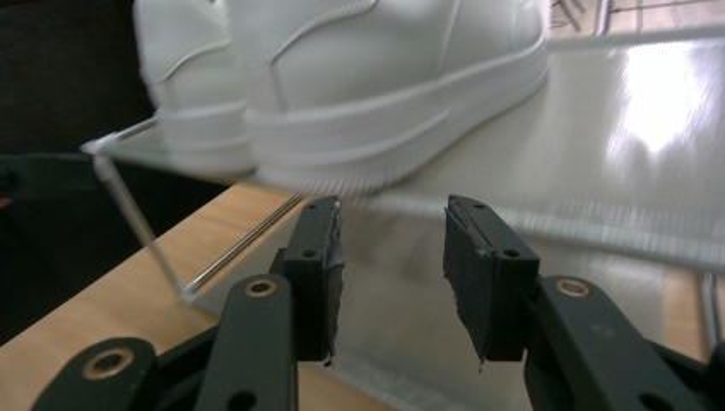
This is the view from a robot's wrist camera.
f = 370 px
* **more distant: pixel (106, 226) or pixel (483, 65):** pixel (106, 226)
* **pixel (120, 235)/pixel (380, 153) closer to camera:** pixel (380, 153)
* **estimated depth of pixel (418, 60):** 0.178 m
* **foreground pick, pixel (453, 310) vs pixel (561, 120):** pixel (561, 120)
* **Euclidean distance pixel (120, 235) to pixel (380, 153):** 1.100 m
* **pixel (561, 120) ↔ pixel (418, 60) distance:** 0.099 m
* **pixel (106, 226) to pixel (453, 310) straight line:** 1.027 m
